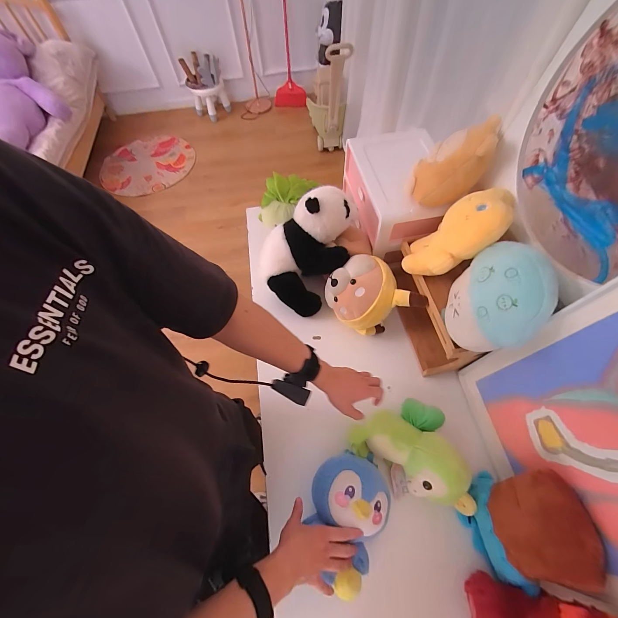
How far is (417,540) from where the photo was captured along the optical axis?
62.2cm

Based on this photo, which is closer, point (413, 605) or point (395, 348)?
point (413, 605)

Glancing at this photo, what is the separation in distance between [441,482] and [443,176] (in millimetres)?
611

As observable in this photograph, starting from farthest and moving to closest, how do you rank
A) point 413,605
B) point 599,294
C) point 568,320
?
point 413,605
point 568,320
point 599,294

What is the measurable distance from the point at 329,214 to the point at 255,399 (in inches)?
21.47

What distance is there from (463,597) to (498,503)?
201mm

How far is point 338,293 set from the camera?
29.59 inches

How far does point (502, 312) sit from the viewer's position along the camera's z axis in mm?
494

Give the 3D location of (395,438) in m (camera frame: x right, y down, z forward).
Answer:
(0.175, 0.262, 0.582)

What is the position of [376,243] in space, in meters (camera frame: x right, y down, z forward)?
(0.188, -0.184, 0.802)

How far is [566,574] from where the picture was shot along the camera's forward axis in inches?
16.93

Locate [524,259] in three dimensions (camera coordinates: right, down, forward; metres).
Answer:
(0.355, -0.082, 0.473)

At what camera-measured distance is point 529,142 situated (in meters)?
0.54

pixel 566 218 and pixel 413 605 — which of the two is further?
pixel 413 605

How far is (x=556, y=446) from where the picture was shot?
49.9cm

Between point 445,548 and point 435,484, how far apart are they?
0.19 meters

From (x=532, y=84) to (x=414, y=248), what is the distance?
1.153ft

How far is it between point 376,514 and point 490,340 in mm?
384

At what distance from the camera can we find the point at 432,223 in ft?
2.40

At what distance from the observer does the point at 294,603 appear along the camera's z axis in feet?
2.03

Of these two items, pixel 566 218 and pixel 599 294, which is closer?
pixel 599 294

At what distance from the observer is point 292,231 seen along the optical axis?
80.9 cm

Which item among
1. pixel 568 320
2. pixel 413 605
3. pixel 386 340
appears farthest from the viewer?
pixel 386 340
